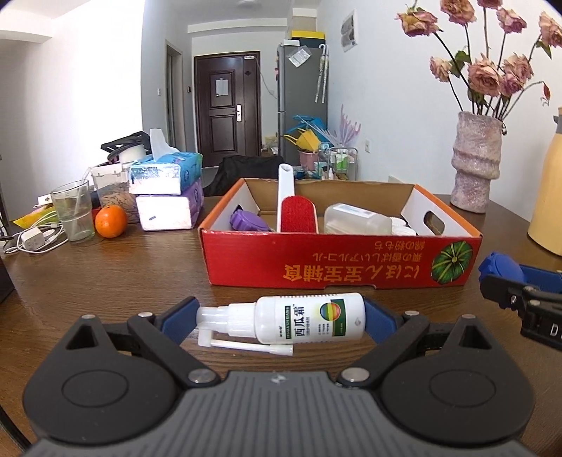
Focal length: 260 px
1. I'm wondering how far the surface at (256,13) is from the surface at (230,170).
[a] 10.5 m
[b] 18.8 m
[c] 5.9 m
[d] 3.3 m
d
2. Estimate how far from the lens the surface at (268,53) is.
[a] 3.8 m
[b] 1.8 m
a
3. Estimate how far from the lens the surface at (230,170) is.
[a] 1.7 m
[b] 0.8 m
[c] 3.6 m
a
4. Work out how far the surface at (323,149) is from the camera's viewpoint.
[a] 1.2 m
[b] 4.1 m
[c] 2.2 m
c
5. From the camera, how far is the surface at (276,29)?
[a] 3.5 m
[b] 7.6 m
a
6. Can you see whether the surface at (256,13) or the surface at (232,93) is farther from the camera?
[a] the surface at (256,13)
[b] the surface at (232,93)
b
